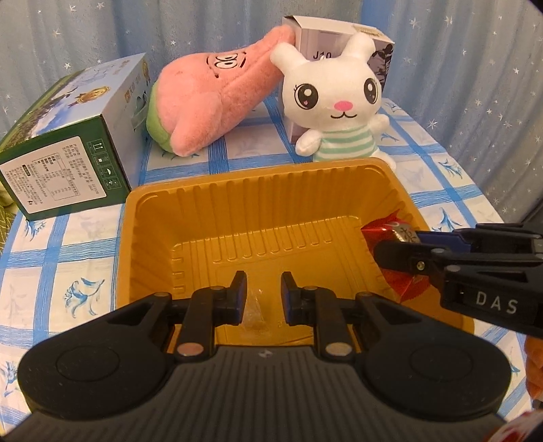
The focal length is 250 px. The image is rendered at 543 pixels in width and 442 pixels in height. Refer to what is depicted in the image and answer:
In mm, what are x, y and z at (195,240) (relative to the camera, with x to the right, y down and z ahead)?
(-73, 27, 261)

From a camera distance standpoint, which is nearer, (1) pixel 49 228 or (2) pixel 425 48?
(1) pixel 49 228

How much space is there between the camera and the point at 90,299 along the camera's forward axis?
8.28 inches

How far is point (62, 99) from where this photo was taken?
242 millimetres

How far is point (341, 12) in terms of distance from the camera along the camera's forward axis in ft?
1.173

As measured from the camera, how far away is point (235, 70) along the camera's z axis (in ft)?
0.963

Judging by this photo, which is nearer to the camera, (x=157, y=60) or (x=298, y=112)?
(x=298, y=112)

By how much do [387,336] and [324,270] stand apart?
0.189 m

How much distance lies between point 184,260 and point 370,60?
0.339 meters

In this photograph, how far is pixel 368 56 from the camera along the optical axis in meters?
0.245

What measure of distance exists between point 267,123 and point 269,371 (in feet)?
1.333

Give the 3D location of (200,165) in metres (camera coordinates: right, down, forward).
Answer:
(-0.090, -0.069, 0.341)

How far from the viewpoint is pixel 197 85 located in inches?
11.13

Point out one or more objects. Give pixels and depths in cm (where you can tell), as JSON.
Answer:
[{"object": "orange tray", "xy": [190, 218], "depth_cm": 24.3}, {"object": "clear-wrapped snack", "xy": [254, 311]}, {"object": "white bunny plush", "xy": [336, 102], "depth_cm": 24.4}]

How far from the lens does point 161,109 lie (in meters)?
0.289

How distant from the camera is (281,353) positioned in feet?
0.193

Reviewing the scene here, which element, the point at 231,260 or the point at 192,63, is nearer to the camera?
the point at 231,260

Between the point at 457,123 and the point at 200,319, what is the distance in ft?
2.527
